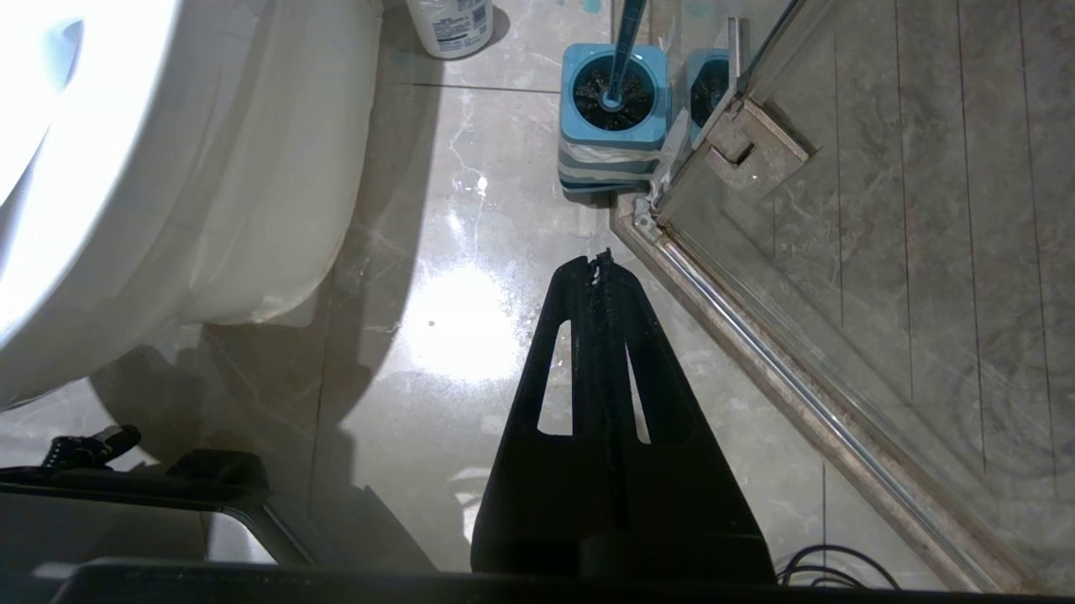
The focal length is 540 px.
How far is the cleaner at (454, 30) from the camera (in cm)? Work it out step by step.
Actual size: about 9.0 cm
Opposite edges: (416, 30), (493, 30)
Size in pixels = 493 - 416 = 77 px
Distance = focal length * actual size / size in pixels = 540 * 9.0 / 77 = 63.1 cm
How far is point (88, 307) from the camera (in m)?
0.268
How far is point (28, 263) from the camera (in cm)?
24.0
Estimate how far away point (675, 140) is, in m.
0.472
